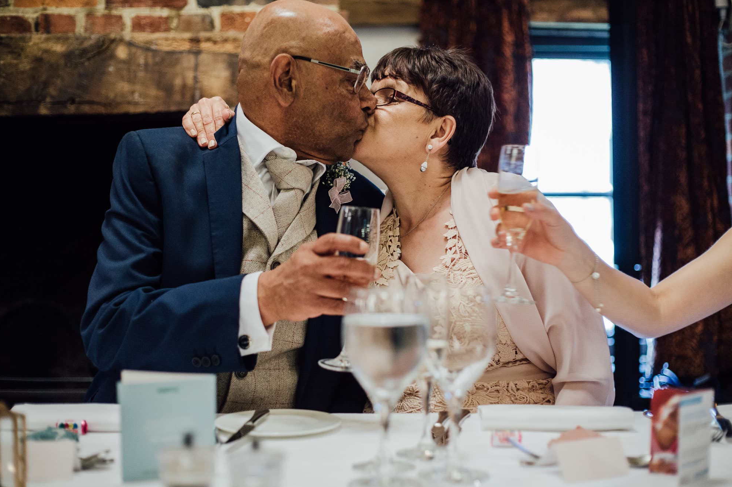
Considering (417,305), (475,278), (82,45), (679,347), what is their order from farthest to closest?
(679,347) > (82,45) > (475,278) > (417,305)

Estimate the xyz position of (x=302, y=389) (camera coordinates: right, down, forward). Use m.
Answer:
(-0.16, 0.37, 1.61)

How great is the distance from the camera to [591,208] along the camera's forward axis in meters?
3.46

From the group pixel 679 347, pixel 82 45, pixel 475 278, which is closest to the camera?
pixel 475 278

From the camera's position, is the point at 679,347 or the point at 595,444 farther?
the point at 679,347

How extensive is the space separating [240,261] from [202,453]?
96 cm

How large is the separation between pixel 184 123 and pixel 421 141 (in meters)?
0.68

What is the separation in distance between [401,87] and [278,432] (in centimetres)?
115

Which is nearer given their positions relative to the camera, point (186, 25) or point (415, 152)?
point (415, 152)

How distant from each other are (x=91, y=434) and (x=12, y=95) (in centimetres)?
174

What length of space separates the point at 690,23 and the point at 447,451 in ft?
9.81

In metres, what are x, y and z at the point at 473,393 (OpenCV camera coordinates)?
(0.27, 0.38, 1.58)

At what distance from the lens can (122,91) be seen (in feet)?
7.67

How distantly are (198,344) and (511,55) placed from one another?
7.77 ft

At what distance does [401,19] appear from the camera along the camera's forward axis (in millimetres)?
3126

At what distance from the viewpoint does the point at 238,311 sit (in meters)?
1.26

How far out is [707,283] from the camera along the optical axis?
1416 millimetres

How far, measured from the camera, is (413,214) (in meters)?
1.89

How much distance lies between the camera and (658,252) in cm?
306

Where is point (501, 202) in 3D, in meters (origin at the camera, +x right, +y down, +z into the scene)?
(0.26, -0.08, 1.19)

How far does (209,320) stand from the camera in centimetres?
127

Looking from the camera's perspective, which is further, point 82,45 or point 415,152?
point 82,45

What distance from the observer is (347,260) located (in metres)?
1.08
